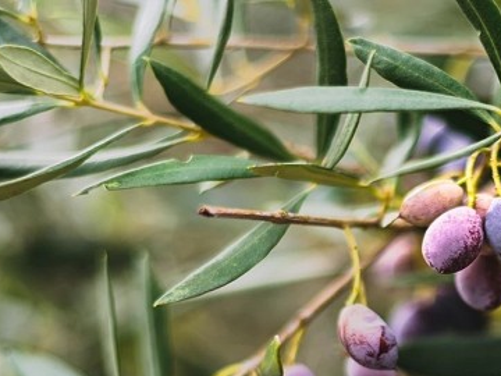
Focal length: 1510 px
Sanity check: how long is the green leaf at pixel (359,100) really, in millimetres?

About 63 mm

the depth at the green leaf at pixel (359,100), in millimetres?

About 372 mm

